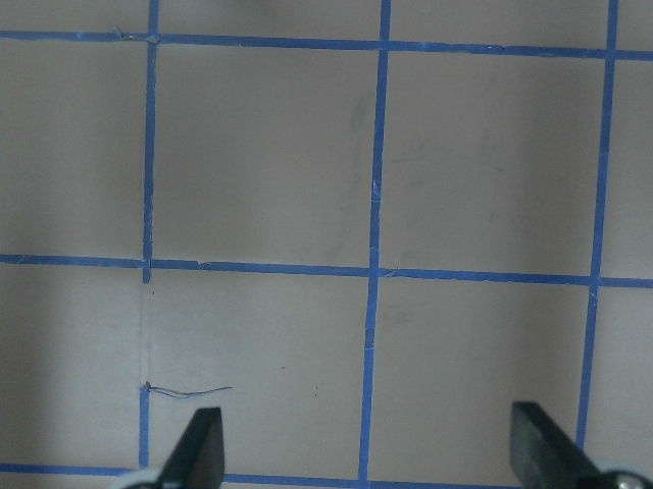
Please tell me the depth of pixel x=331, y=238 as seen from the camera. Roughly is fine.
About 20 in.
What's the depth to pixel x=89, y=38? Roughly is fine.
About 20 in.
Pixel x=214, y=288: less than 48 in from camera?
Yes.
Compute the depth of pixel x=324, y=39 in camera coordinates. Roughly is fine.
About 19 in.
